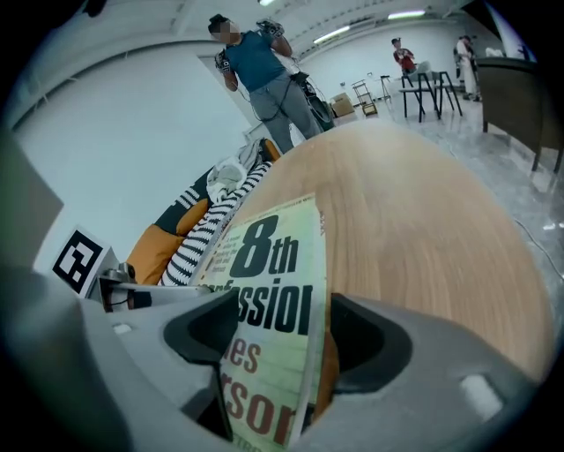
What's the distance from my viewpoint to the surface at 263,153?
109.1 cm
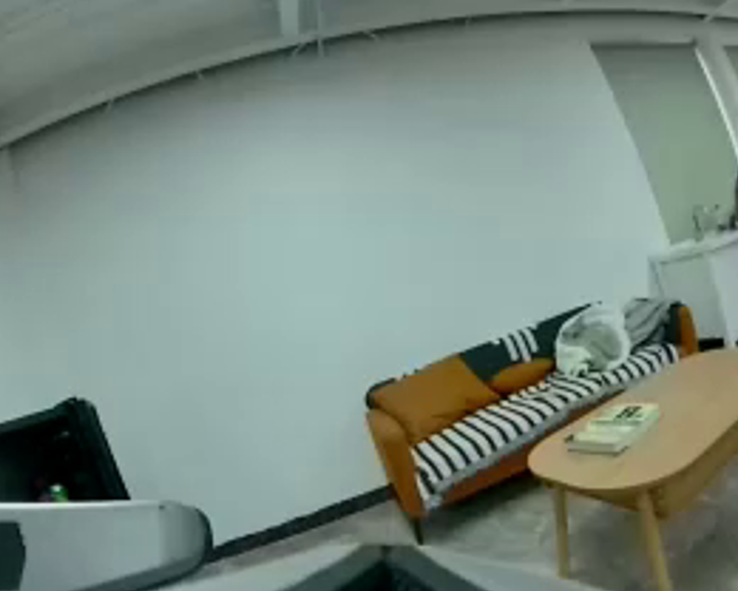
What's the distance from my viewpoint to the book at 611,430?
99.0 cm
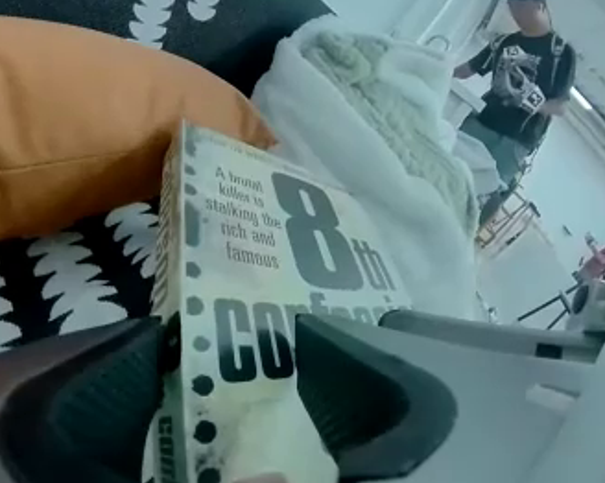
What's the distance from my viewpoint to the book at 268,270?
12.0 cm
